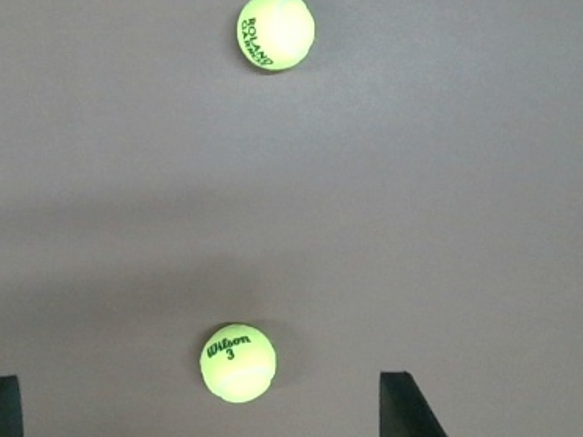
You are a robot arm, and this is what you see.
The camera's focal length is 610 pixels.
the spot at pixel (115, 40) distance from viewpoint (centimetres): 54.3
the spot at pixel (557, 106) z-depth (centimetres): 59.0
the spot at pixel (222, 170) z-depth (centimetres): 57.4
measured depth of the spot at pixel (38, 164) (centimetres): 55.7
